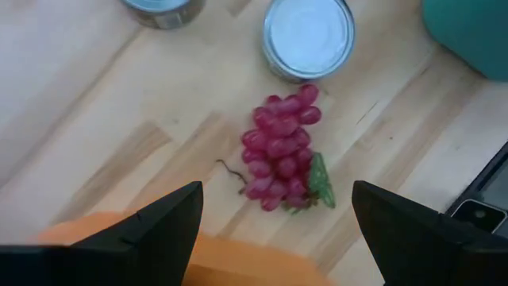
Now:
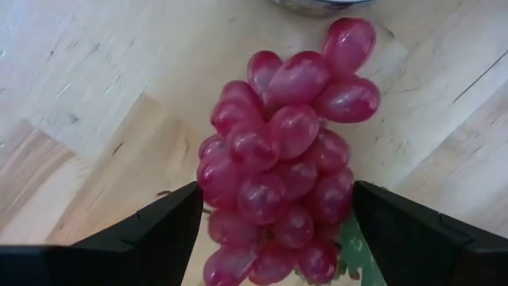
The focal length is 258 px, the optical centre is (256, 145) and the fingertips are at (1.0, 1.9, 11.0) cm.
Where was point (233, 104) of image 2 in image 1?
[264, 112]
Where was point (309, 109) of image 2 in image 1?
[293, 116]
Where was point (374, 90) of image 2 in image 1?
[318, 111]
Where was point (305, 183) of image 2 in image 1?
[292, 146]
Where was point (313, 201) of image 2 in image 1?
[296, 155]
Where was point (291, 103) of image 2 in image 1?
[286, 114]
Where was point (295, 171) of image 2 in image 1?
[288, 140]
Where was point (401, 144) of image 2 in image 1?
[335, 144]
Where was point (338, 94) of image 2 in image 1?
[305, 112]
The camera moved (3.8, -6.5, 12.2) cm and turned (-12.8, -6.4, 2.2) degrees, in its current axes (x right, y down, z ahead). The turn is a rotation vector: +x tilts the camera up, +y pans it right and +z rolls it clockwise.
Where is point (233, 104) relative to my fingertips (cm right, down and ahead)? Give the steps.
Match in image 1: (264, 112)
Lens distortion: small
Without the rotation = (264, 112) rotated by (12.8, 6.4, -2.2) degrees = (292, 49)
Shift in x = 292 - 233 = 59 px
Pixels from centre = 292 - 256 = 36 px
Depth = (focal length * move right - pixels from centre * move ahead) / shift = (258 * 3.8 - 36 * 12.2) / 59 = (980.4 - 439.2) / 59 = 541.2 / 59 = 9.2 cm
Right of the camera = (x - centre x) * depth / focal length = (233 - 256) * 9.2 / 258 = -0.8 cm
Down from the camera = (y - centre y) * depth / focal length = (104 - 145) * 9.2 / 258 = -1.5 cm
Offset = (right, down, depth) - fingertips = (-0.8, -1.5, 9.2) - (1.0, 1.9, 11.0) = (-1.8, -3.4, -1.8) cm
Would the fingertips close on that exact spot? no
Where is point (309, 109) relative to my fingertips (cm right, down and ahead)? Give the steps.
Match in image 1: (293, 116)
Lens distortion: small
Without the rotation = (293, 116) rotated by (12.8, 6.4, -2.2) degrees = (324, 51)
Shift in y = 51 - 109 = -58 px
Pixels from centre = 51 - 145 = -94 px
Depth = (focal length * move down - pixels from centre * move ahead) / shift = (258 * (-6.5) - (-94) * 12.2) / (-58) = (-1677 - (-1146.8)) / (-58) = -530.2 / (-58) = 9.1 cm
Right of the camera = (x - centre x) * depth / focal length = (309 - 256) * 9.1 / 258 = 1.9 cm
Down from the camera = (y - centre y) * depth / focal length = (109 - 145) * 9.1 / 258 = -1.3 cm
Offset = (right, down, depth) - fingertips = (1.9, -1.3, 9.1) - (1.0, 1.9, 11.0) = (0.9, -3.2, -1.9) cm
Would the fingertips close on that exact spot? no
